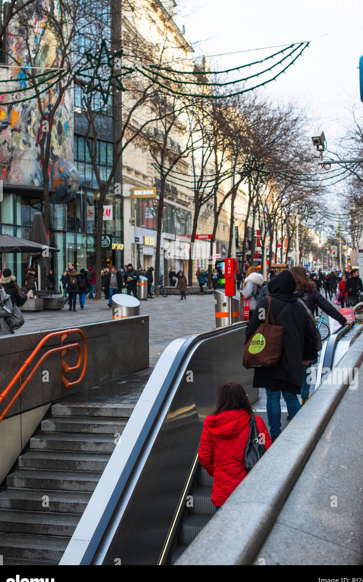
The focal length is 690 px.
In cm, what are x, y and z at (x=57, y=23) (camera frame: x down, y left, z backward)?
(-864, 400, -2229)

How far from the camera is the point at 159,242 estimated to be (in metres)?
39.7

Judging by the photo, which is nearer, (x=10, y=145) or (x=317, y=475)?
(x=317, y=475)

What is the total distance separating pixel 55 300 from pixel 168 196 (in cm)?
3779

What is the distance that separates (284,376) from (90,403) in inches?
142

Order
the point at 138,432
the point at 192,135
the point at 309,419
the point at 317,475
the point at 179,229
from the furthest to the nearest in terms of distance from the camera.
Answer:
1. the point at 179,229
2. the point at 192,135
3. the point at 138,432
4. the point at 309,419
5. the point at 317,475

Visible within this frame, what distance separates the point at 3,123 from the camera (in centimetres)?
3526

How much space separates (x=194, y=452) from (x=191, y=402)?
0.55m

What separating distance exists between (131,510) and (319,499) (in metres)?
2.86

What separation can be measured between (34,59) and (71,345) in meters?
24.7

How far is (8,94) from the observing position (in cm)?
3360

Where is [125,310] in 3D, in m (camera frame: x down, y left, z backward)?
(0.37, 1.04, -12.94)

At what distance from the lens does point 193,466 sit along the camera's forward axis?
23.6 ft

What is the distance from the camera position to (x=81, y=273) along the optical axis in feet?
99.4

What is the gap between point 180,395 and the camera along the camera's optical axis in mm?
6797

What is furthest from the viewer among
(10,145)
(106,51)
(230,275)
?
(10,145)

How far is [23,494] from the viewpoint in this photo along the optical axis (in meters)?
8.23

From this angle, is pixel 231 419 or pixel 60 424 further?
pixel 60 424

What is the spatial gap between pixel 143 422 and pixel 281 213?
61.3m

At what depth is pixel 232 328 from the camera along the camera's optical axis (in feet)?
31.0

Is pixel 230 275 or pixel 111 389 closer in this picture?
pixel 111 389

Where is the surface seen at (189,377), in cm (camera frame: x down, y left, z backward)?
(88, -8, -711)
